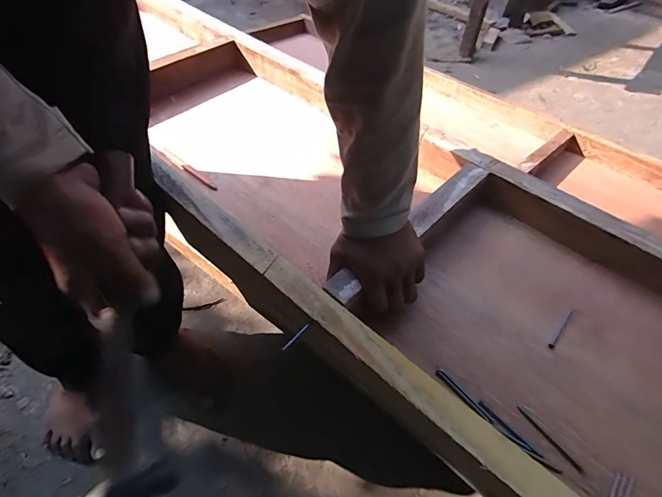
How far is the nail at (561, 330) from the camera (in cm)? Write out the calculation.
Edge pixels: (572, 309), (549, 348)
True size ≈ 5.7 cm
Size in the image = sqrt((572 - 549)^2 + (348 - 309)^2) = 45 px
Focal length ≈ 390 px
Distance = focal length * true size / size in the image = 390 * 5.7 / 45 = 49.4 cm
